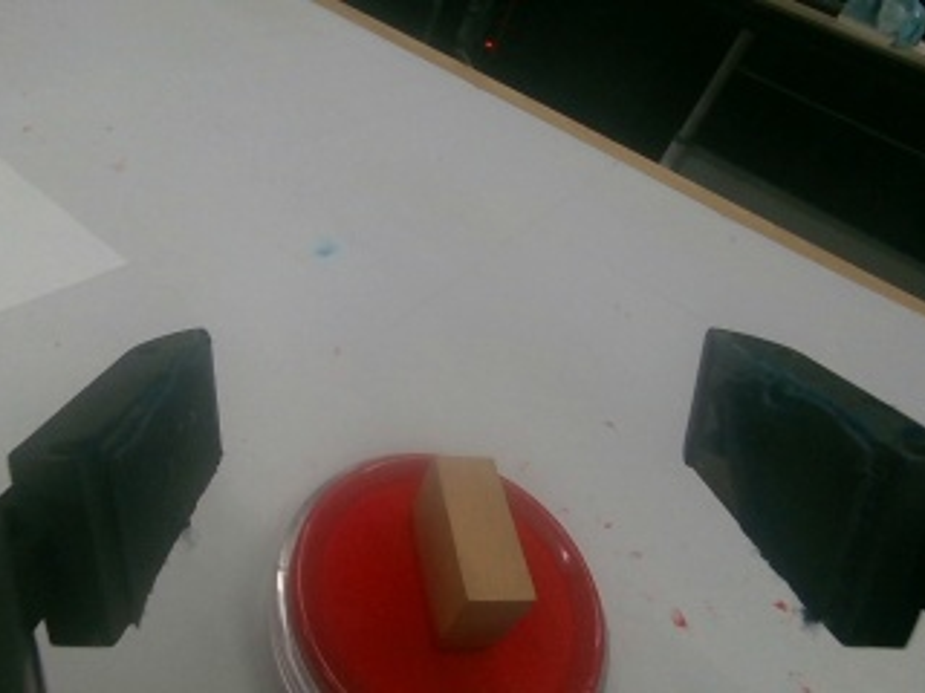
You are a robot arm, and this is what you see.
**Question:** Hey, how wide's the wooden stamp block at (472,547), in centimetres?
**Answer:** About 2.3 centimetres.

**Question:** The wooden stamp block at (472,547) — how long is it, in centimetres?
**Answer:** Best guess, 4.0 centimetres.

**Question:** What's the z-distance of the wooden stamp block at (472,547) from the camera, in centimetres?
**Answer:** 13.0 centimetres or so.

